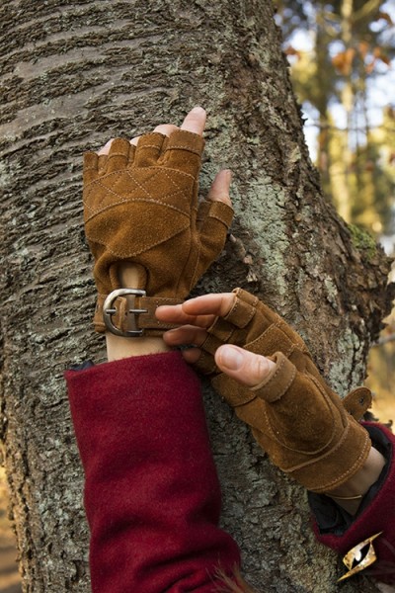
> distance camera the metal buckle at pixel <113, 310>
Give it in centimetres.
Close to 66 cm.
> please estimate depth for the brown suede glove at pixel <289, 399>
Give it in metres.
0.60 m.
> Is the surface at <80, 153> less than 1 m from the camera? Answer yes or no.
Yes
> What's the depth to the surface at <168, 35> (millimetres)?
Its depth is about 742 mm.
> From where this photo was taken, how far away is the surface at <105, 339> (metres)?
Maybe 0.70 m.
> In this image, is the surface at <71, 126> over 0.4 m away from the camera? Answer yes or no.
Yes
